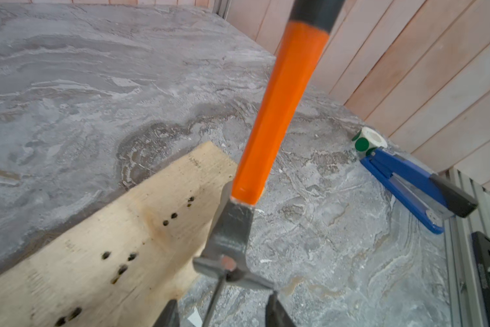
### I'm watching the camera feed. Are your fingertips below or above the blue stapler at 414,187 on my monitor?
Below

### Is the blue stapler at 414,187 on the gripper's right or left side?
Right

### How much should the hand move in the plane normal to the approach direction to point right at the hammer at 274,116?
Right 2.1 centimetres, up 7.0 centimetres

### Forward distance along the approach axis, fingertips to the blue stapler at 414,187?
24.4 centimetres

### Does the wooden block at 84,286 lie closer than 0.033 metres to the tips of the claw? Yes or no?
No

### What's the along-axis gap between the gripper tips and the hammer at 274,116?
2.8 centimetres

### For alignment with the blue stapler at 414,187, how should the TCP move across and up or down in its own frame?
Right 30.5 centimetres, down 7.8 centimetres

